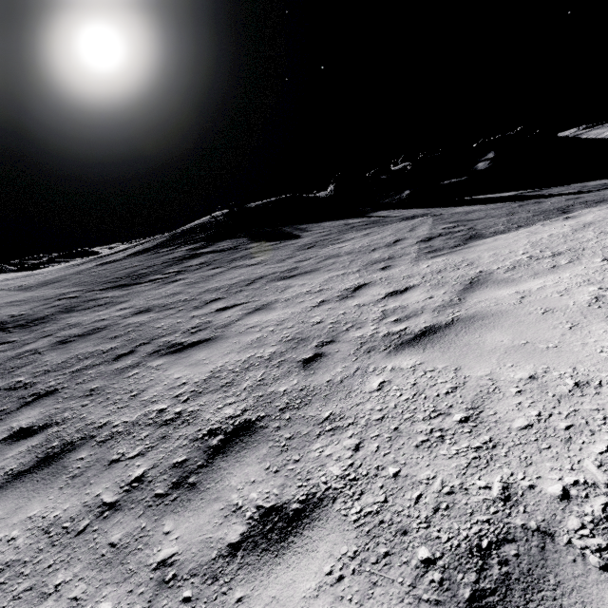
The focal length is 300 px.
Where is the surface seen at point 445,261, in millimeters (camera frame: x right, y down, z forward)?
(2861, -857, 6164)

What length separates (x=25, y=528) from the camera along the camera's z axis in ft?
8.11

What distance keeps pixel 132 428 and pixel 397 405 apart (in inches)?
115

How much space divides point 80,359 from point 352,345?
18.3 feet

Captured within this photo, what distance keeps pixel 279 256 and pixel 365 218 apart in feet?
25.1

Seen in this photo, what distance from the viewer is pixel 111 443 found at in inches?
129

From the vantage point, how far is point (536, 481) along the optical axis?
1596mm

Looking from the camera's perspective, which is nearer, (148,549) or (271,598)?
(271,598)

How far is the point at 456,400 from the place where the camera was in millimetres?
2340

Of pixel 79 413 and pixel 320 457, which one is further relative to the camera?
pixel 79 413

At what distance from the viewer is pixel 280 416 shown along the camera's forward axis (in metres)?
2.95

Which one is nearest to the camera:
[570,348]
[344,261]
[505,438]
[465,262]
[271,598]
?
[271,598]

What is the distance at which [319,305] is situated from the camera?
5.77 metres

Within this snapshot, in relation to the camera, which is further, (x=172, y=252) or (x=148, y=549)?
(x=172, y=252)

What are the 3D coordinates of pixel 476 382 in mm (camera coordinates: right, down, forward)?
(1381, 628, 2436)

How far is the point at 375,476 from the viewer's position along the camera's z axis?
6.55ft

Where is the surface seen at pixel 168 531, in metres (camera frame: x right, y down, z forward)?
(-0.94, 1.59, 2.12)

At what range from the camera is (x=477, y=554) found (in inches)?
55.4

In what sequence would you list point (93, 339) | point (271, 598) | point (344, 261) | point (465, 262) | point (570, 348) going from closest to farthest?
point (271, 598) → point (570, 348) → point (465, 262) → point (93, 339) → point (344, 261)

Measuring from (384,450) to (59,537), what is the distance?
8.33ft

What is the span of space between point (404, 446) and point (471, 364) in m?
1.05

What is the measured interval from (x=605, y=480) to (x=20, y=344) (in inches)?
431

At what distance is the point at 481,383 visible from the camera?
2406mm
